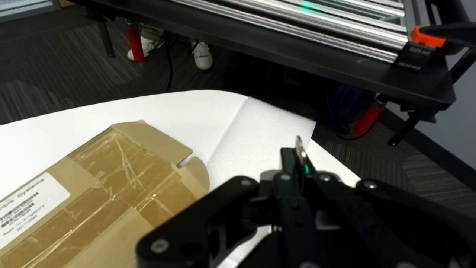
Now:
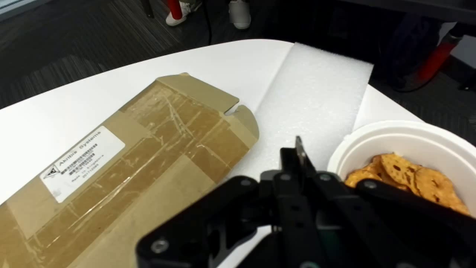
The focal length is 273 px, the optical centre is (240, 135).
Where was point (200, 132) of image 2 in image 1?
[151, 184]
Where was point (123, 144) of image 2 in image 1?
[68, 194]
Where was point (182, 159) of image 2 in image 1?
[130, 211]
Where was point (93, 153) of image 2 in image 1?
[32, 203]
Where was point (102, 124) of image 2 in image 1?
[47, 171]
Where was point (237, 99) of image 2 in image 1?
[190, 151]
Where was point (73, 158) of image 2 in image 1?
[8, 208]
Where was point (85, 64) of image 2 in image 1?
[33, 91]
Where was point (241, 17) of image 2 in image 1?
[203, 58]
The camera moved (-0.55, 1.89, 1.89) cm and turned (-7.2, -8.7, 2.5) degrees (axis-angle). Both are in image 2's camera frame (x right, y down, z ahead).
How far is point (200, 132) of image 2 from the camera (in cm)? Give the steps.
In image 1: (151, 184)
Lens distortion: small
Corrected for the turn = (151, 184) rotated by (7.2, 8.7, -2.5) degrees = (197, 151)
Shift in y = 151 - 132 = 19 px
Pixels from centre = 151 - 135 = 16 px
Depth = (focal length * move down - pixels from centre * move ahead) / shift = (273 * 1.89 - 16 * 1.89) / 19 = (515.97 - 30.24) / 19 = 485.73 / 19 = 25.6 cm
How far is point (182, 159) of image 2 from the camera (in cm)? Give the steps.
In image 1: (130, 211)
Lens distortion: small
Corrected for the turn = (130, 211) rotated by (7.2, 8.7, -2.5) degrees = (180, 176)
Shift in y = 176 - 159 = 17 px
Pixels from centre = 176 - 135 = 41 px
Depth = (focal length * move down - pixels from centre * move ahead) / shift = (273 * 1.89 - 41 * 1.89) / 17 = (515.97 - 77.49) / 17 = 438.48 / 17 = 25.8 cm
